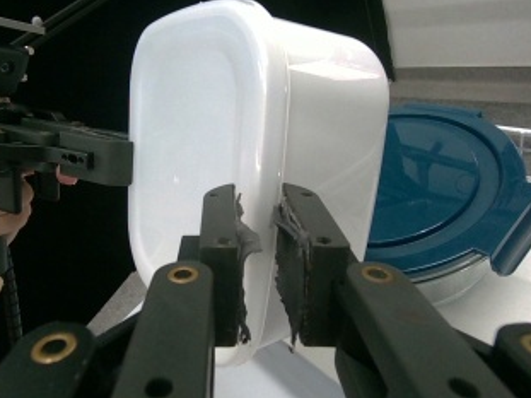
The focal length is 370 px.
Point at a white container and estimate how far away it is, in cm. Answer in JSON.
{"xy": [258, 111], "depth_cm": 9.7}
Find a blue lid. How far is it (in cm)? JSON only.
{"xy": [460, 205], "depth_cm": 19.8}
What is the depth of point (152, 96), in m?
0.176
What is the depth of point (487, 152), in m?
0.214
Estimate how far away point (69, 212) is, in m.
1.196
